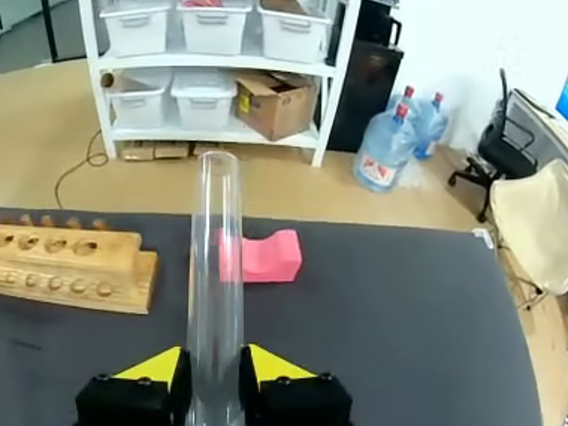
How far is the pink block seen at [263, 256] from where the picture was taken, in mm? Approximately 320 mm
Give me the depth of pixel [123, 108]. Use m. Approximately 1.356 m
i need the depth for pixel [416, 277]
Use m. Approximately 0.381 m
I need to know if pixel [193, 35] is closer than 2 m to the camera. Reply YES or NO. YES
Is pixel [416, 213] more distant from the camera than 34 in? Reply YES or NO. YES
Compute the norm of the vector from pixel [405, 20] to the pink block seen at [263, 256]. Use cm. Approximately 197.4 cm
